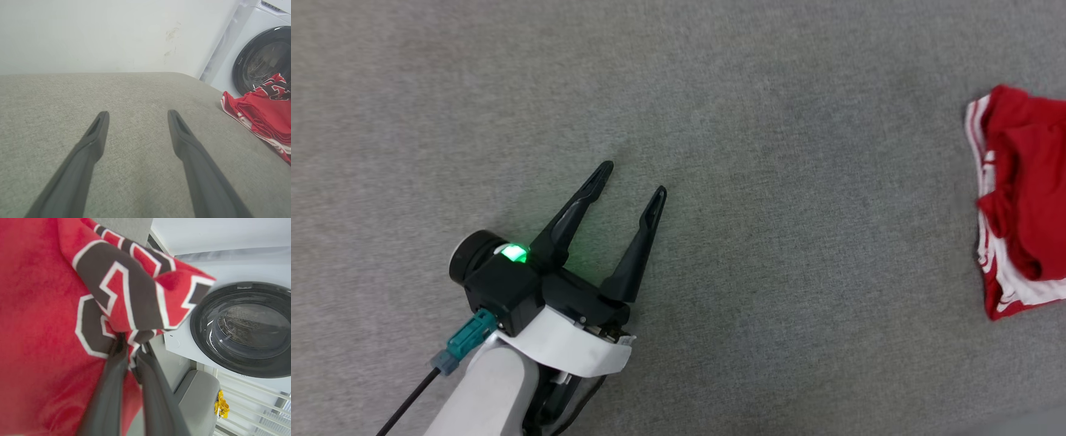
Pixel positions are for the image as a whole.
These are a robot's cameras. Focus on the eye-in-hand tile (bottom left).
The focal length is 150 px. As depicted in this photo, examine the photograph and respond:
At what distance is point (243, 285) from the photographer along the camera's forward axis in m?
0.57

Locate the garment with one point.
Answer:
[6,318]

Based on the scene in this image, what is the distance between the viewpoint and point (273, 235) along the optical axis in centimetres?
53.2

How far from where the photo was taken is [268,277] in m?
0.55

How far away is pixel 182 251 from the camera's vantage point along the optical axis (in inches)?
29.79

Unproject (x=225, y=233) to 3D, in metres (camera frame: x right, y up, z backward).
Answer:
(0.302, 0.357, -0.582)

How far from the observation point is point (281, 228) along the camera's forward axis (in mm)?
498

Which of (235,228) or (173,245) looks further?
(173,245)

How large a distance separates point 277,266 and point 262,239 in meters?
0.13

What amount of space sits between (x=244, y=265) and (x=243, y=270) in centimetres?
1.6

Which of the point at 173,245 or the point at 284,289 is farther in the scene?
the point at 173,245

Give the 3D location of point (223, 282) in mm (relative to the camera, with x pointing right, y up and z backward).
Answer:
(302, 174, -608)

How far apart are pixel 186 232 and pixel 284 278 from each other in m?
0.39

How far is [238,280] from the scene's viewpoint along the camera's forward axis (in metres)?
0.58

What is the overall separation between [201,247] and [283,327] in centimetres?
45.3

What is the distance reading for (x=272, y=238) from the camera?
54.3 cm

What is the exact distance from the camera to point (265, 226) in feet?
1.68
